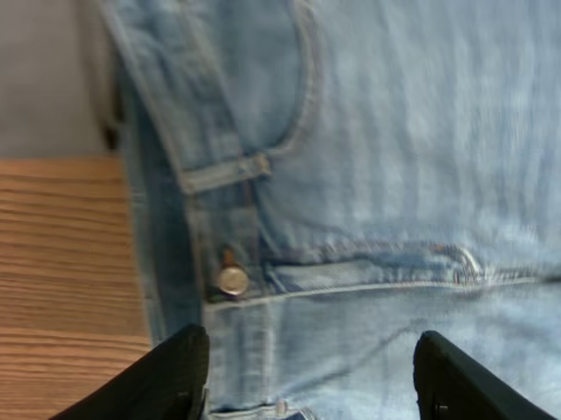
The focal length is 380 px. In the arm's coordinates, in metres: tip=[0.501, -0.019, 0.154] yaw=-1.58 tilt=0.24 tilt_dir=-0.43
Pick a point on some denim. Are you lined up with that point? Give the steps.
Denim: at (421, 151)
Going straight down, the gripper lands at: (290, 203)
Offset right in the picture ≈ 0.088 m
Offset up in the picture ≈ 0.035 m
Picture right, in the arm's axes = (cos(yaw), sin(yaw)) = (cos(-1.58), sin(-1.58)) = (-0.009, -1.000)
Picture up, in the arm's axes = (-sin(yaw), cos(yaw)) = (1.000, -0.009)
Move = offset right × picture right + offset up × picture up = 0.088 × (-0.009, -1.000) + 0.035 × (1.000, -0.009) = (0.034, -0.088) m
New position = tip + move = (0.501, -0.019) + (0.034, -0.088) = (0.535, -0.107) m
Distance to move = √(0.034² + (-0.088)²) = 0.094 m
Lined up (within 0.02 m)? 0.094 ≥ 0.02, so no
